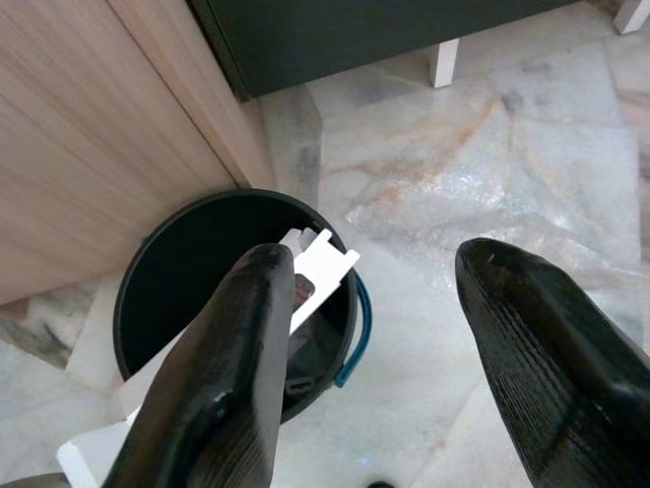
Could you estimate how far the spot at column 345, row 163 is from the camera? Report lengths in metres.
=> Depth: 0.838 metres.
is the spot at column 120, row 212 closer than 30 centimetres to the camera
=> no
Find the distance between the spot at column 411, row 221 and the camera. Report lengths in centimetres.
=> 77.6 centimetres or so.
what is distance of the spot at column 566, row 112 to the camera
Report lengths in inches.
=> Around 31.5 inches.
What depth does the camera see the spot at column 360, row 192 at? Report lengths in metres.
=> I'd say 0.812 metres.
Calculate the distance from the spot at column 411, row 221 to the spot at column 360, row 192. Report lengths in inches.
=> That's roughly 4.6 inches.
